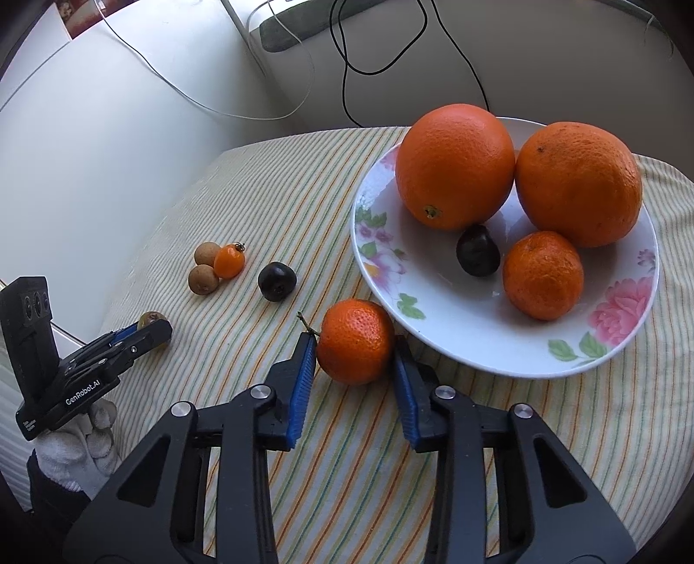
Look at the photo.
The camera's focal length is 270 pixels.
how wide would u say the mandarin is
A) 1.9 cm
B) 1.2 cm
C) 3.1 cm

C

Please report the distance between the lens and the dark plum.
A) 2.0 cm
B) 6.4 cm
C) 3.5 cm
D) 11.6 cm

D

If you measured from the camera, would the small orange fruit or the mandarin be closer?
A) the mandarin
B) the small orange fruit

A

Next, the distance between the floral plate seen at (434, 313) and the dark plum seen at (477, 252).
A) 3.8 cm
B) 1.9 cm
C) 5.4 cm
D) 2.7 cm

A

